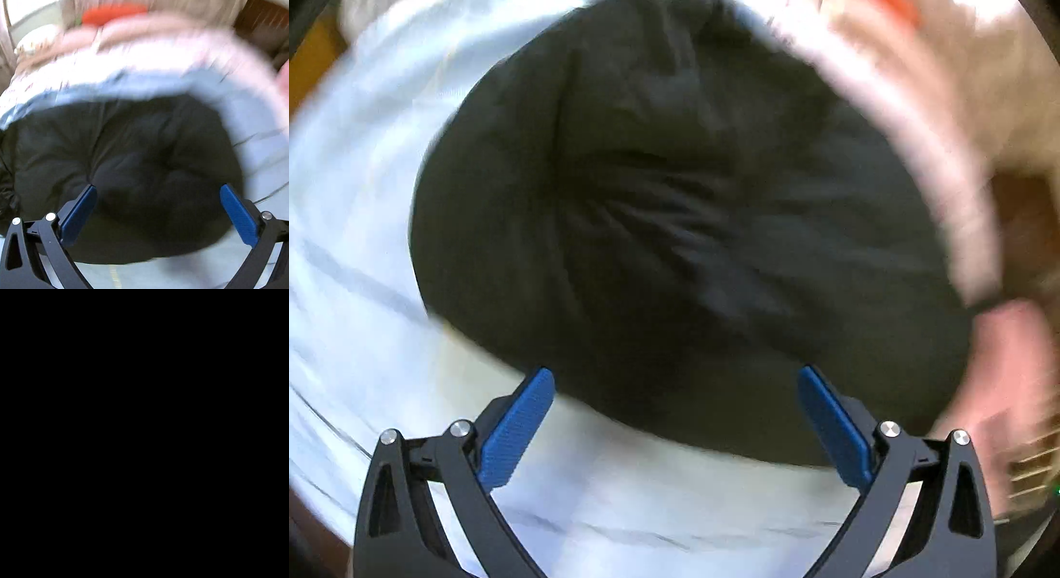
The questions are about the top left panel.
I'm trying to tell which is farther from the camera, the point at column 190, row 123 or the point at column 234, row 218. point at column 190, row 123
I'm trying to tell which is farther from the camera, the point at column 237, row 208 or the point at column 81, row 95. point at column 81, row 95
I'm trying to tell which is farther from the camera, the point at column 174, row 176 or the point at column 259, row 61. point at column 259, row 61
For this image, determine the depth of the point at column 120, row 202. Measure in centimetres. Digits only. 16.5
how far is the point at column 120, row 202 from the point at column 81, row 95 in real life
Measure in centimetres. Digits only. 40.5
